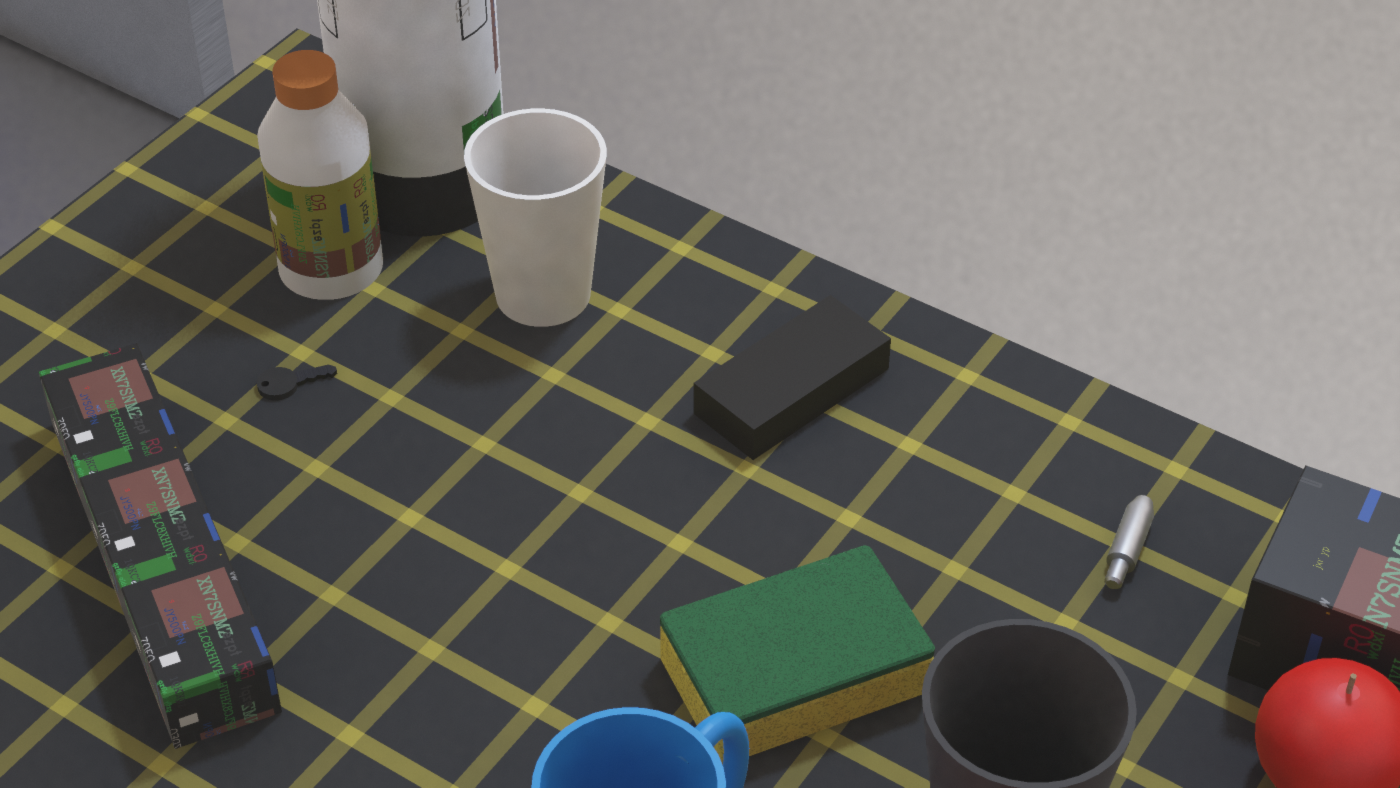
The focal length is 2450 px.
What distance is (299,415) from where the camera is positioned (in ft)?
3.869

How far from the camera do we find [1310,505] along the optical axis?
105.2cm

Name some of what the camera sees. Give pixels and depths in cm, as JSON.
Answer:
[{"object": "box", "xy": [160, 547], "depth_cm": 107.1}, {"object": "plug", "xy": [1129, 540], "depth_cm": 110.8}]

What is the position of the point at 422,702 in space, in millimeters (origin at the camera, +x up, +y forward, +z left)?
(-133, 1057, 120)

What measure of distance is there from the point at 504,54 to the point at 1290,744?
5.019 ft

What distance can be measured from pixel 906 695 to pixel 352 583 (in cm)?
25.5

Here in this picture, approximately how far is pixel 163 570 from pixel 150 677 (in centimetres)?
4.7

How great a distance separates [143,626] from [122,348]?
6.83 inches

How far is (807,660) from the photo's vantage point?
1.036 meters

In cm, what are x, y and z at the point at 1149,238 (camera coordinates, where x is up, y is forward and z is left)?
(13.9, 219.4, -40.3)

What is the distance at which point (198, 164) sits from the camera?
51.63 inches

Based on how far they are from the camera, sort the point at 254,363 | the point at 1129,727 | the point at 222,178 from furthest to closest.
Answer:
the point at 222,178 > the point at 254,363 > the point at 1129,727

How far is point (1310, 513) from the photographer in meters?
1.049

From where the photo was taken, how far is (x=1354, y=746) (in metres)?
0.979

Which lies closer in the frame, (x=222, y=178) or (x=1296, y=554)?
(x=1296, y=554)

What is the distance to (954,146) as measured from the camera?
2284mm

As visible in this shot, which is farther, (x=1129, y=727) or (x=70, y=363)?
(x=70, y=363)

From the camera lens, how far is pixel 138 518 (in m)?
1.083
